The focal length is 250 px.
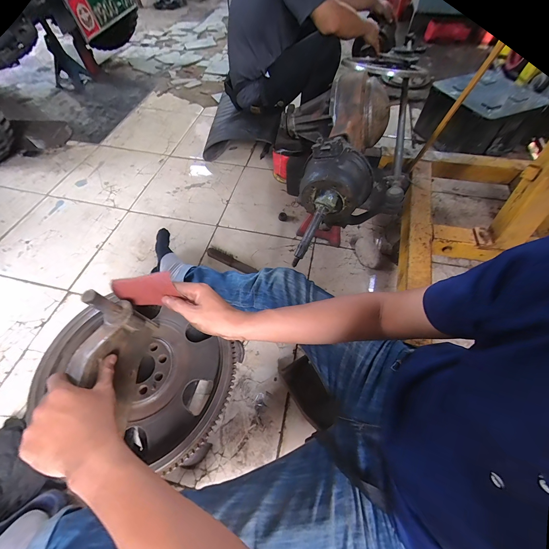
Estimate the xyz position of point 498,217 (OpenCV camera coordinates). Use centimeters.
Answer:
(63.5, -16.3, 71.9)

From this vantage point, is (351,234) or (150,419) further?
(351,234)

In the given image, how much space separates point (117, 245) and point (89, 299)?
783mm

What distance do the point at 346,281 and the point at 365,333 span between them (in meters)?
0.53

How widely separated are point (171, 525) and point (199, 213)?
39.62 inches

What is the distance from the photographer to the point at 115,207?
1094 mm

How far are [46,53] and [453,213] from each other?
2741 mm

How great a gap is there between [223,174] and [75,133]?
864 mm

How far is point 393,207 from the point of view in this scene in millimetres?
616

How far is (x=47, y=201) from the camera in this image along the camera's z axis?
109.9 cm

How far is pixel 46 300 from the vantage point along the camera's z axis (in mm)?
864

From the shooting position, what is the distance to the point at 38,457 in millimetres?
269

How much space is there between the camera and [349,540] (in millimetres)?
366

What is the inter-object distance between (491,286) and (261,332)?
283mm

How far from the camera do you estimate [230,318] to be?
0.38 meters

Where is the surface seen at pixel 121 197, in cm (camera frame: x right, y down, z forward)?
(-67.4, -33.8, 111.9)

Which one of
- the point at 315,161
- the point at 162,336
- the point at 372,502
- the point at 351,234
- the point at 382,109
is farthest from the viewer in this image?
the point at 351,234

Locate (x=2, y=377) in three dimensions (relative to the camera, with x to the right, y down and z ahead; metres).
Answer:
(-0.799, 0.303, 0.744)

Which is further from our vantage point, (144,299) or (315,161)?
(315,161)

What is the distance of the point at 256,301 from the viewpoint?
676 mm

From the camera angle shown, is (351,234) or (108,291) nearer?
(108,291)

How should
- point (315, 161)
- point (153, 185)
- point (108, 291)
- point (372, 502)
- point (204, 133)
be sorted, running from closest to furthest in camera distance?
point (372, 502) → point (315, 161) → point (108, 291) → point (153, 185) → point (204, 133)

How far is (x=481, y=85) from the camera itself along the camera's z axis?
0.99m
